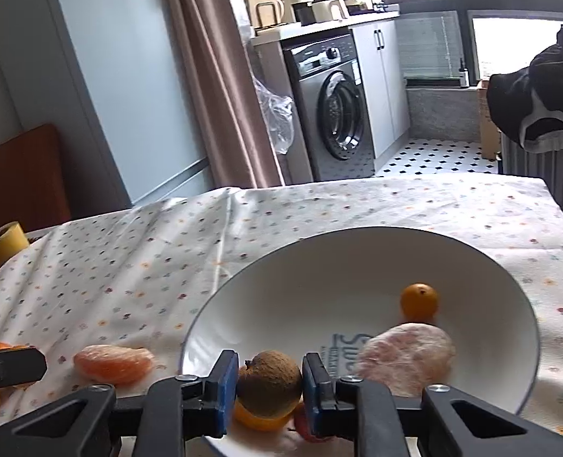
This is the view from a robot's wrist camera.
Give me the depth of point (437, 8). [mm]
2244 millimetres
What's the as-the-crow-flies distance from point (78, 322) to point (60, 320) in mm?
40 millimetres
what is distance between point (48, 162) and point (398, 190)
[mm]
1024 millimetres
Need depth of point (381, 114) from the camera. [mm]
2277 millimetres
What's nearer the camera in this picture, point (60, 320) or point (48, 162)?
point (60, 320)
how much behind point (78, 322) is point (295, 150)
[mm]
1384 millimetres
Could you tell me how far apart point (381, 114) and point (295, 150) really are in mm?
838 millimetres
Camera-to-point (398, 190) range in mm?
441 millimetres
